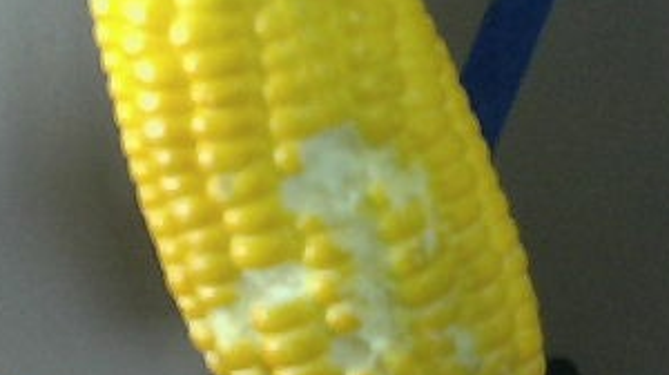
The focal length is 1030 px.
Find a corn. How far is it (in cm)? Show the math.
Location: (328, 213)
Edge pixels: (131, 161), (447, 54)
Size in the image = sqrt((447 - 131)^2 + (161 - 54)^2) = 334 px
Real size ≈ 4.2 cm
Depth = focal length * real size / size in the image = 1030 * 4.2 / 334 = 13.0 cm
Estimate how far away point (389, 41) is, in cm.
12.6
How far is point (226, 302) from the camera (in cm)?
12.6
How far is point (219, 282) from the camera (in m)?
0.12
